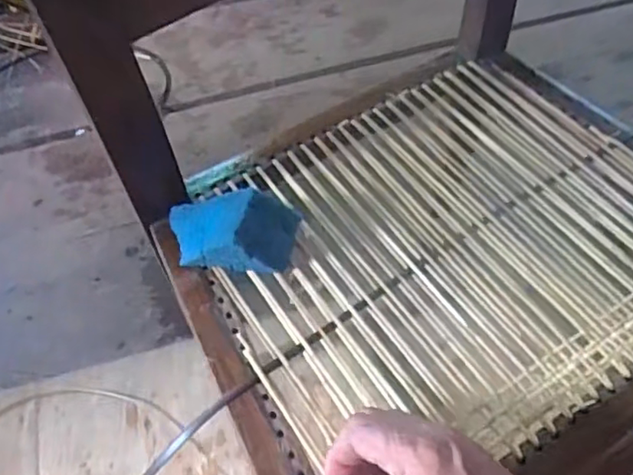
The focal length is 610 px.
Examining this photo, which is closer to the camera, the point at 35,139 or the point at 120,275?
the point at 120,275

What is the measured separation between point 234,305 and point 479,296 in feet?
0.637

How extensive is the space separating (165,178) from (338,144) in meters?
0.176

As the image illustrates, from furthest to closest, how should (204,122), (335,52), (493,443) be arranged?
(335,52), (204,122), (493,443)

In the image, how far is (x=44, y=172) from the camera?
3.838ft

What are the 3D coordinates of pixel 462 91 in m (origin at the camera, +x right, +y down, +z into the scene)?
(0.152, -0.152, 0.639)

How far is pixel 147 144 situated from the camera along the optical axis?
479 millimetres

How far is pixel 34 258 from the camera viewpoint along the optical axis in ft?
3.426

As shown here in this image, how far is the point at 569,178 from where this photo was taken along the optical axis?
1.832ft

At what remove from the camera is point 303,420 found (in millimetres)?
428

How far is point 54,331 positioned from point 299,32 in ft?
2.680

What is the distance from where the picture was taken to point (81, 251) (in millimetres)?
1055

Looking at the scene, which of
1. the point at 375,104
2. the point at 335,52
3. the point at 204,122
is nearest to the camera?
the point at 375,104

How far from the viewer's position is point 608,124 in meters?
0.601

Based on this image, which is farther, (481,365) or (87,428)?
(87,428)

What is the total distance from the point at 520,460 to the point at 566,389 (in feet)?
0.211

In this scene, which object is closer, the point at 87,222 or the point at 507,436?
the point at 507,436

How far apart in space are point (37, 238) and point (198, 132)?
13.77 inches

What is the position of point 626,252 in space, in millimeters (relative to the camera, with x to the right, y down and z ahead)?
(256, 12, 506)

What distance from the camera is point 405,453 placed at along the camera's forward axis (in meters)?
0.334

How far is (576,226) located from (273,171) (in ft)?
0.900

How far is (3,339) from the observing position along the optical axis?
0.964 m

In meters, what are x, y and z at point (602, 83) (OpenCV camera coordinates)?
(0.597, -0.322, 1.278)
